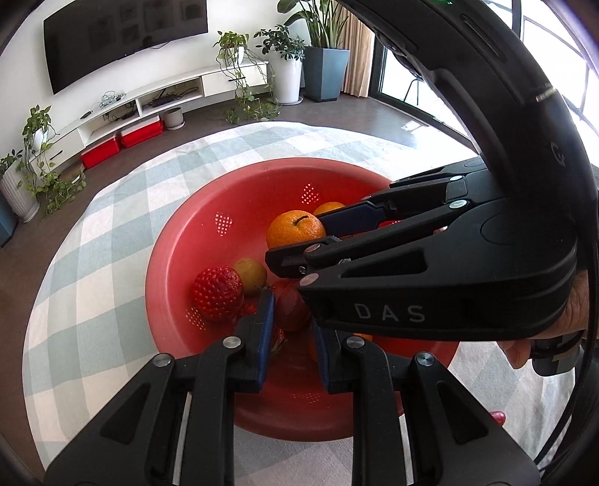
the dark red fruit seen at (290, 308) distance from viewpoint (centimetres): 11
the checked cloth seen at (112, 209) observed depth (centimetres): 23
the orange seen at (294, 228) range from camera (centimetres): 14
depth at the spot at (400, 95) (centimetres): 201
